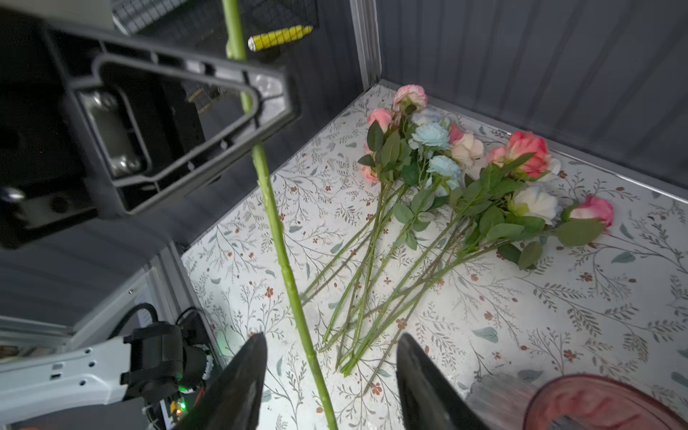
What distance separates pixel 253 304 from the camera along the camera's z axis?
1.576 ft

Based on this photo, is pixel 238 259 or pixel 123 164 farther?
pixel 238 259

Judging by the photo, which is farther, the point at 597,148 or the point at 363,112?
the point at 363,112

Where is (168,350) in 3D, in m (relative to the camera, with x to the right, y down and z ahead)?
(-0.236, 0.193, 0.351)

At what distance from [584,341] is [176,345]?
1.893 feet

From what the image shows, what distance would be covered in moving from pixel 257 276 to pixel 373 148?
35.1cm

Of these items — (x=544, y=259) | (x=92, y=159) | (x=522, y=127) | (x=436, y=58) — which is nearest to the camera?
(x=92, y=159)

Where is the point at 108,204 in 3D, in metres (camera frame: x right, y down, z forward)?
(-0.089, -0.002, 0.097)

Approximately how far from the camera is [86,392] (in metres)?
0.289

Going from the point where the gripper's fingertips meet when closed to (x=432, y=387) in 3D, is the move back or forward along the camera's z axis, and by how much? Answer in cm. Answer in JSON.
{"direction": "back", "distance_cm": 2.7}

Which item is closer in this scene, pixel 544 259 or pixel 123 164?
pixel 123 164

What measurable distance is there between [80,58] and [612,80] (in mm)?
630

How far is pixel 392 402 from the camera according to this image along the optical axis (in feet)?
1.140

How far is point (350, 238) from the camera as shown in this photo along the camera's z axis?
0.497m

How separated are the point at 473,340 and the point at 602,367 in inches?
5.68

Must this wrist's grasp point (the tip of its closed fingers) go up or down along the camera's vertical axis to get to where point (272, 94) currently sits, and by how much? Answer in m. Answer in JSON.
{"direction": "up", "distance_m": 0.090}

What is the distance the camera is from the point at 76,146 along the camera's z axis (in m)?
0.093

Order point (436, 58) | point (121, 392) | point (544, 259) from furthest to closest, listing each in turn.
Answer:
1. point (436, 58)
2. point (544, 259)
3. point (121, 392)

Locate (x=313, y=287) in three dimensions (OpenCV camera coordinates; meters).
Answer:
(-0.034, 0.140, 0.465)

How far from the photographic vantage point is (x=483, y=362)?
1.123 feet

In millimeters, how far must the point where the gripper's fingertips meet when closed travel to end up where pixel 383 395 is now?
341

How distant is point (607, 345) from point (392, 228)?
321 mm

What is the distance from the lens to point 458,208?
436 millimetres

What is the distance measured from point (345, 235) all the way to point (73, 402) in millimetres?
435

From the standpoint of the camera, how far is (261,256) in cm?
53.1

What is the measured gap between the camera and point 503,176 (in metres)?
0.409

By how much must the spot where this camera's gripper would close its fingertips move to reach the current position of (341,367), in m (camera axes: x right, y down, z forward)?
(0.018, 0.187, 0.292)
